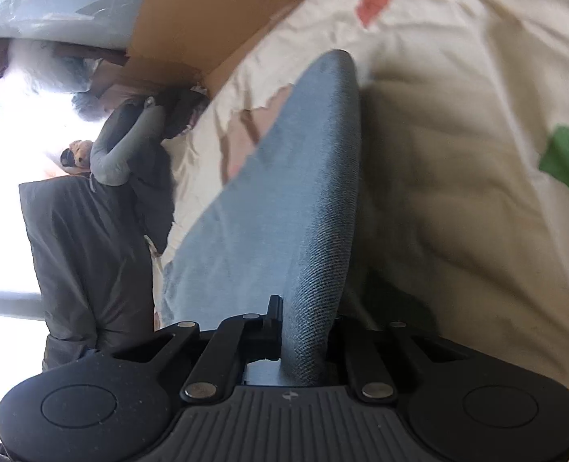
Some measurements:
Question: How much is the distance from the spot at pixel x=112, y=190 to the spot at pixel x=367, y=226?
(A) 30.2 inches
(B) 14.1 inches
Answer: A

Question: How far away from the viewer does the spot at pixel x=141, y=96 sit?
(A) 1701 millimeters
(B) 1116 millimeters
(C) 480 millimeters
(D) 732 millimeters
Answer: D

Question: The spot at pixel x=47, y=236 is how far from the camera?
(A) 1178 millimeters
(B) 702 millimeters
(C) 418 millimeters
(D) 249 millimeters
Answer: B

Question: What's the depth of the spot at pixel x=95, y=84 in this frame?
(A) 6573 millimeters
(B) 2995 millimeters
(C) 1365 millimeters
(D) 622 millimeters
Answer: D

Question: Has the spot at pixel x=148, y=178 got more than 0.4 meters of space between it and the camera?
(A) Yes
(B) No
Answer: A

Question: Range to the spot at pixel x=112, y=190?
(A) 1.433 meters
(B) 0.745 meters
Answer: B

